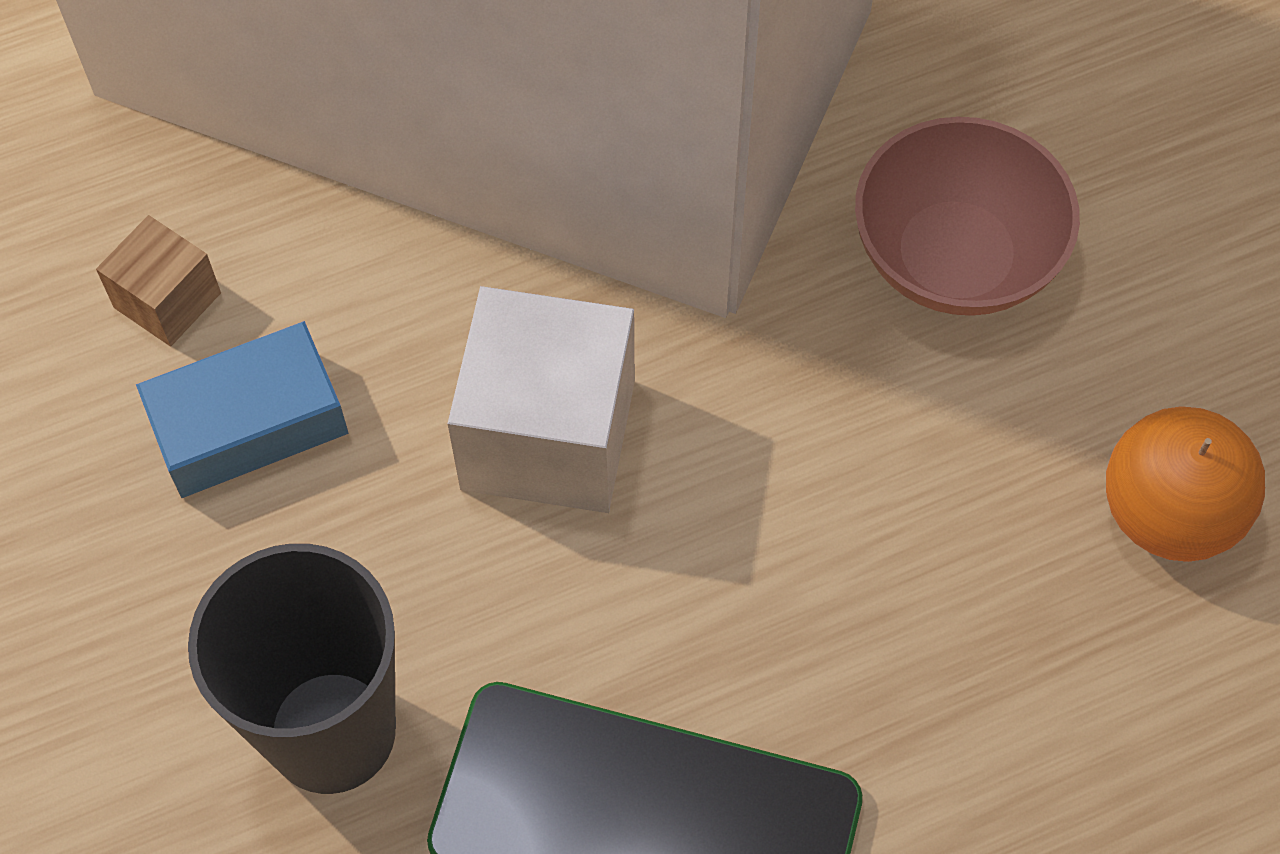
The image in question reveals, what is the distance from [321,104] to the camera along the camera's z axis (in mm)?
867

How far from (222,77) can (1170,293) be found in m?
0.414

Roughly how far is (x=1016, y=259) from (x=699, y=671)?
0.757 feet

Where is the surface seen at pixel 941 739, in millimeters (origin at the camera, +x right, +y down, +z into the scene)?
(116, 121, 805)

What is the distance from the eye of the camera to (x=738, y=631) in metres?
0.825

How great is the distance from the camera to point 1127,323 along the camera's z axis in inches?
34.91

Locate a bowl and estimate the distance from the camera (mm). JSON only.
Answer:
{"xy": [966, 215], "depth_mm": 906}

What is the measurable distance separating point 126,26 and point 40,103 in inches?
3.42

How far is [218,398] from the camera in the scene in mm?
840

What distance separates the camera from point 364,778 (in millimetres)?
792

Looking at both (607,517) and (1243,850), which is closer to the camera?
(1243,850)

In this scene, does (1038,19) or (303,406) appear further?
(1038,19)

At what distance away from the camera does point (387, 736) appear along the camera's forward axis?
0.777 m

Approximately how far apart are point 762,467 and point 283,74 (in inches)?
10.04

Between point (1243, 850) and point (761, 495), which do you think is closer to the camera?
point (1243, 850)

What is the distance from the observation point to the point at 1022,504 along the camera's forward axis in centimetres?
84.9

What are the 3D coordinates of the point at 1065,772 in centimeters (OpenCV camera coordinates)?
(16.3, 13.2, 79.9)

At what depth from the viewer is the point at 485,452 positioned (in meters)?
0.815
